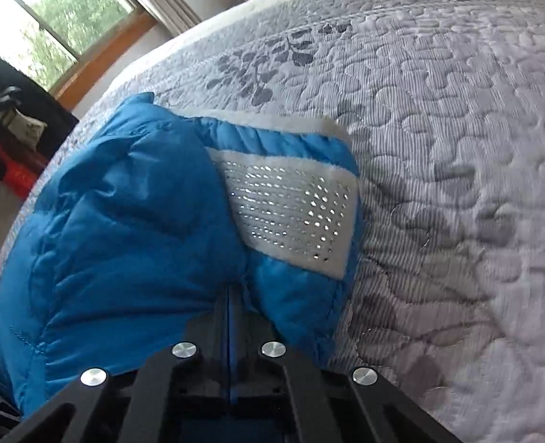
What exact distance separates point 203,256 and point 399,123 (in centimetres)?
13.6

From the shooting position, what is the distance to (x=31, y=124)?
89.6 cm

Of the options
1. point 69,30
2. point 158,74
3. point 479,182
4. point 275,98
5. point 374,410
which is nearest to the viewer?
point 374,410

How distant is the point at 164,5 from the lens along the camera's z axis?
1.570 m

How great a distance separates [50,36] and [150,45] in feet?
2.443

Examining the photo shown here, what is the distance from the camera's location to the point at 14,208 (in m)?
1.071

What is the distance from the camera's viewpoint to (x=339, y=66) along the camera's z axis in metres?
0.221

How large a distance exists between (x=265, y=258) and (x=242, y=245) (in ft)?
0.037

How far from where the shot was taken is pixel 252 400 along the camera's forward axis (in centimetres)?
6.3

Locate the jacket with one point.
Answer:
(135,251)

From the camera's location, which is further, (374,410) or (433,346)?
(433,346)

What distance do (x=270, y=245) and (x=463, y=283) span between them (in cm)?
8.8

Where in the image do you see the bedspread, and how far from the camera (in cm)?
(468, 156), 12.8 cm

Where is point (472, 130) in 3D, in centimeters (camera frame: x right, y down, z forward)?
(12.0, -5.2, 13.6)

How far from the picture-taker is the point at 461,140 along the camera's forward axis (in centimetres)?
13.5

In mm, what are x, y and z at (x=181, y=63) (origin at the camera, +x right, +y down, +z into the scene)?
(-166, -305, 483)

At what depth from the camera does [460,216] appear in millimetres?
117

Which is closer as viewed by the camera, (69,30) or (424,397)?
(424,397)

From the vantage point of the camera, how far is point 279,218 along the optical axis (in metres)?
0.115

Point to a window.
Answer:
(16, 23)
